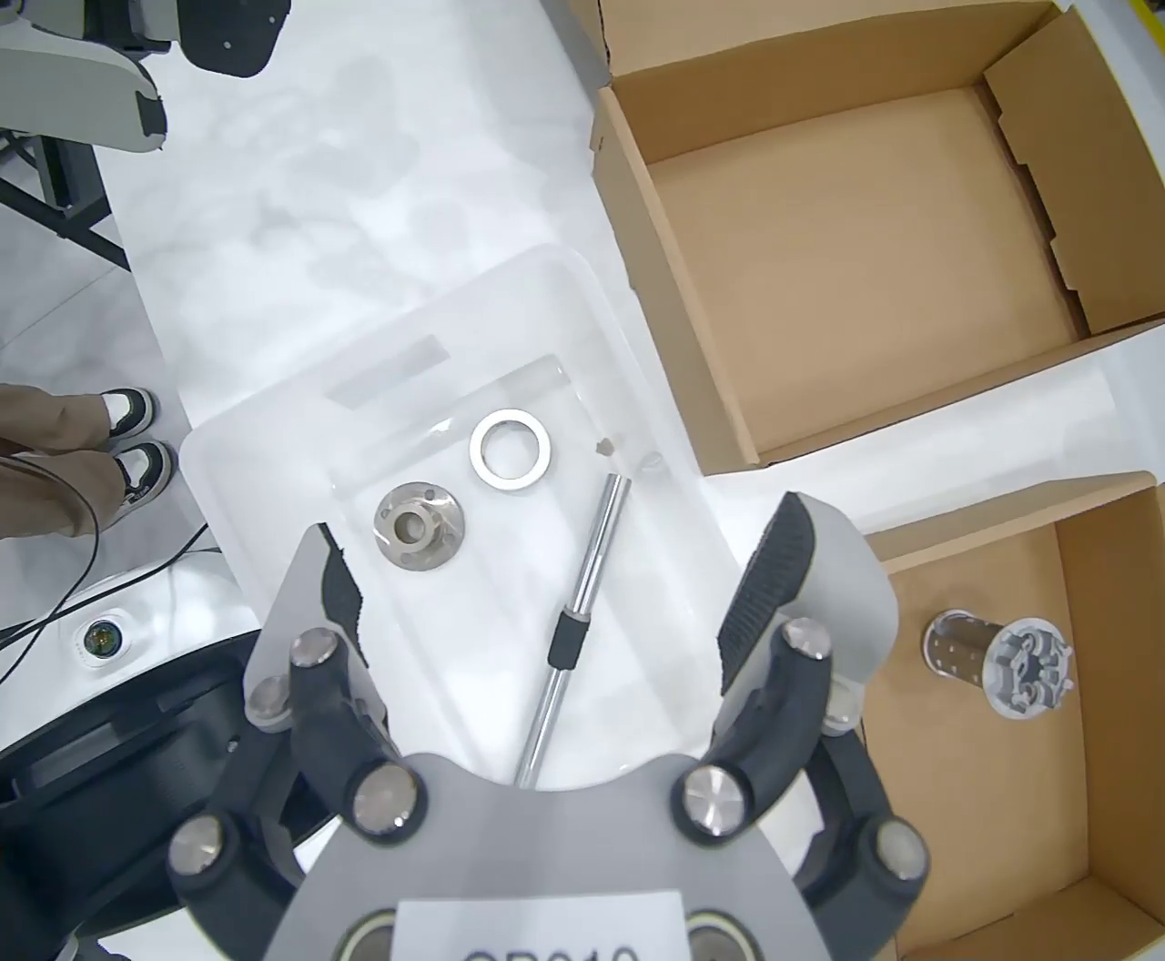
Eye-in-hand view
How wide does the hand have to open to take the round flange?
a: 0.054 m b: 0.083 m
a
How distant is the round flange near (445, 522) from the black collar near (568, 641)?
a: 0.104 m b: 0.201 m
a
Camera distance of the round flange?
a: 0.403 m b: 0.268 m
b
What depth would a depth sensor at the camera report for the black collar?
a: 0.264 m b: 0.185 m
a
